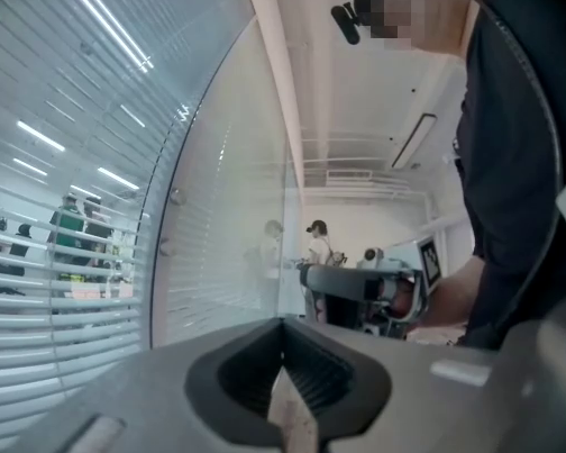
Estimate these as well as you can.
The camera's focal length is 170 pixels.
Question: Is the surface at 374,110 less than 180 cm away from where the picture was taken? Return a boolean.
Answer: false

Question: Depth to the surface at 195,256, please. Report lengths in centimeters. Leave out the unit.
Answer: 34.5

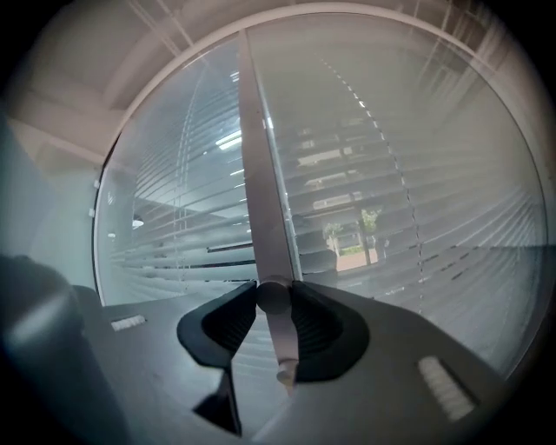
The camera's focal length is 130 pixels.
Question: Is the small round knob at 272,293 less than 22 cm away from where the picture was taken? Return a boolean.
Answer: true

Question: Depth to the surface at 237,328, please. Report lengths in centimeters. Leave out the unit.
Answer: 6.9

